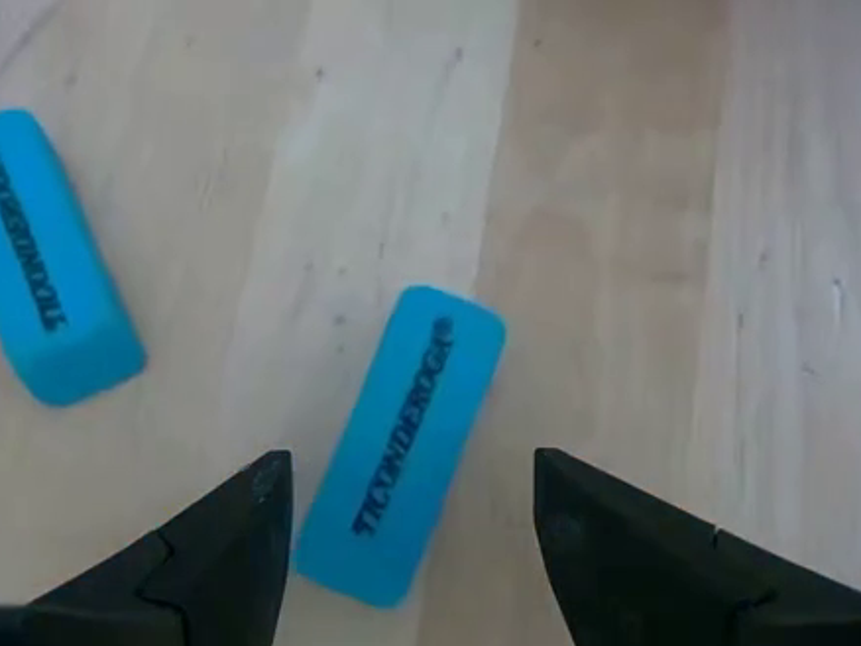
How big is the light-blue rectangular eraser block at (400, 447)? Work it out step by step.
True size ~ 5.5 cm
Endpoints: (341, 592), (463, 298)
Size in pixels = sqrt((463 - 341)**2 + (592 - 298)**2) = 318 px
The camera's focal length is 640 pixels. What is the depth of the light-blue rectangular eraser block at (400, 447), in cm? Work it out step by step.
Depth = focal length * true size / size in pixels = 640 * 5.5 / 318 = 11.1 cm
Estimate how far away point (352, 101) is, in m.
0.135
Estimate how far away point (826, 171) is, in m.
0.134
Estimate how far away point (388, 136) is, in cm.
13.3
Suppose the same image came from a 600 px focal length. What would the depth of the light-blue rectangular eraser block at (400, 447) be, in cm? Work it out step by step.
Depth = focal length * true size / size in pixels = 600 * 5.5 / 318 = 10.4 cm
